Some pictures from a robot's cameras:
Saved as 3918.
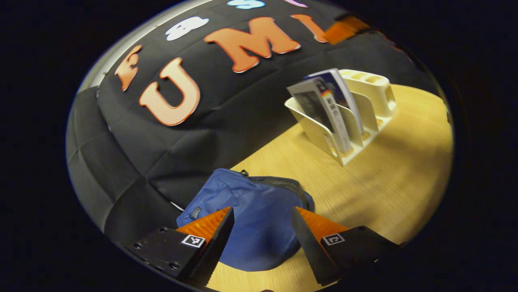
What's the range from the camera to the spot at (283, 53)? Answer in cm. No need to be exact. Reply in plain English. That's 43 cm.
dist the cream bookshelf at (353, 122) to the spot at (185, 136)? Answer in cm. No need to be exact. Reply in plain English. Roughly 67 cm in a straight line.
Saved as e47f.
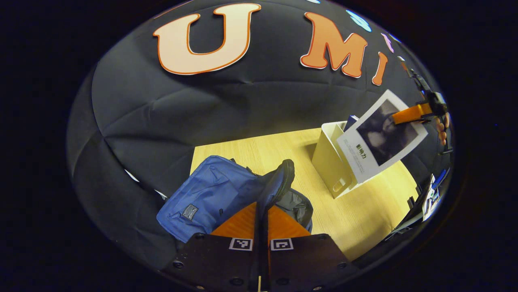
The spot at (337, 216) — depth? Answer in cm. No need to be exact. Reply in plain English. The camera is 34 cm from the spot at (337, 216).
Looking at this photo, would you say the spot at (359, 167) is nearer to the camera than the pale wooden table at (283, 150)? yes
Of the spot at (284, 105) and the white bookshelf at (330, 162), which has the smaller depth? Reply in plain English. The white bookshelf at (330, 162) is nearer.
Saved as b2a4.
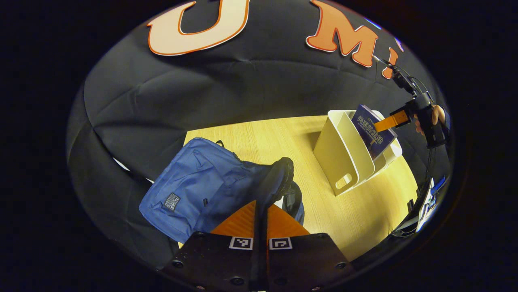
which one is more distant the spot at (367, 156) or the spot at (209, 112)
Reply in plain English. Farther: the spot at (209, 112)
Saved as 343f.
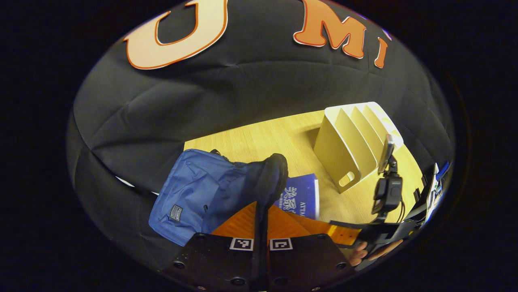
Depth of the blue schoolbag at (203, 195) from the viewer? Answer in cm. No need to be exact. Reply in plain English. I'd estimate 27 cm.
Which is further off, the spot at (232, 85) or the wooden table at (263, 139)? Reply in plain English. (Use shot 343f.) The more distant is the wooden table at (263, 139).
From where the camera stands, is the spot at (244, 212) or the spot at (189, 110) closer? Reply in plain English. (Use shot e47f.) The spot at (244, 212), I think.
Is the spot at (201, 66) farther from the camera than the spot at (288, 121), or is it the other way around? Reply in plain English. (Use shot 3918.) The spot at (288, 121) lies farther out.
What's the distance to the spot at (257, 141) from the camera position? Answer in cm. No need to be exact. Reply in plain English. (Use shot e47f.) Close to 64 cm.
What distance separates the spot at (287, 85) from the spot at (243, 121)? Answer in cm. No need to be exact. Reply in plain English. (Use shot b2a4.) Around 26 cm.
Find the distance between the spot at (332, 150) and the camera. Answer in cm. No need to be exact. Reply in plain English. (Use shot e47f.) Somewhere near 38 cm.
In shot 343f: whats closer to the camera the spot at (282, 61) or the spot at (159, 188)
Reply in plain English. The spot at (282, 61) sits closer.
